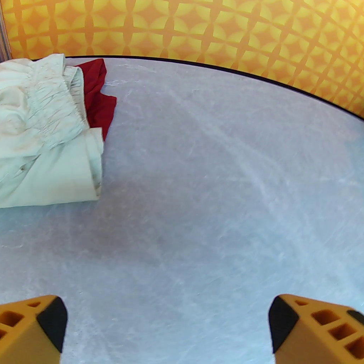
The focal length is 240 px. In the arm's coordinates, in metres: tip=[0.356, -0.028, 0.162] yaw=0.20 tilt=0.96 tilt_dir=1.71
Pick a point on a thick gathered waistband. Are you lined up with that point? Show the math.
Thick gathered waistband: pixel (56, 103)
Spot straight below the gripper: (136, 302)
Error right in the picture ≈ -0.102 m
Error up in the picture ≈ 0.199 m
Picture right, in the arm's axes = (cos(yaw), sin(yaw)) = (cos(0.20), sin(0.20)) = (0.980, 0.199)
Picture up, in the arm's axes = (-sin(yaw), cos(yaw)) = (-0.199, 0.980)
Move = error right * picture right + error up * picture up = -0.102 * (0.980, 0.199) + 0.199 * (-0.199, 0.980) = (-0.140, 0.175) m
Target = tip + move = (0.356, -0.028) + (-0.140, 0.175) = (0.216, 0.147) m
Distance to move = sqrt((-0.140)^2 + 0.175^2) = 0.224 m
Lined up (within 0.02 m)? 0.224 >= 0.02, so no
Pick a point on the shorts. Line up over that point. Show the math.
Shorts: pixel (15, 142)
Spot straight below the gripper: (136, 302)
Error right in the picture ≈ -0.140 m
Error up in the picture ≈ 0.146 m
Picture right, in the arm's axes = (cos(yaw), sin(yaw)) = (cos(0.20), sin(0.20)) = (0.980, 0.199)
Picture up, in the arm's axes = (-sin(yaw), cos(yaw)) = (-0.199, 0.980)
Move = error right * picture right + error up * picture up = -0.140 * (0.980, 0.199) + 0.146 * (-0.199, 0.980) = (-0.166, 0.115) m
Target = tip + move = (0.356, -0.028) + (-0.166, 0.115) = (0.190, 0.087) m
Distance to move = sqrt((-0.166)^2 + 0.115^2) = 0.202 m
Lined up to begin with (within 0.02 m)? 0.202 >= 0.02, so no
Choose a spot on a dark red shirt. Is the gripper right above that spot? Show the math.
Dark red shirt: pixel (99, 96)
Spot straight below the gripper: (136, 302)
Error right in the picture ≈ -0.067 m
Error up in the picture ≈ 0.281 m
Picture right, in the arm's axes = (cos(yaw), sin(yaw)) = (cos(0.20), sin(0.20)) = (0.980, 0.199)
Picture up, in the arm's axes = (-sin(yaw), cos(yaw)) = (-0.199, 0.980)
Move = error right * picture right + error up * picture up = -0.067 * (0.980, 0.199) + 0.281 * (-0.199, 0.980) = (-0.122, 0.262) m
Target = tip + move = (0.356, -0.028) + (-0.122, 0.262) = (0.234, 0.234) m
Distance to move = sqrt((-0.122)^2 + 0.262^2) = 0.289 m
Lined up (within 0.02 m)? 0.289 >= 0.02, so no
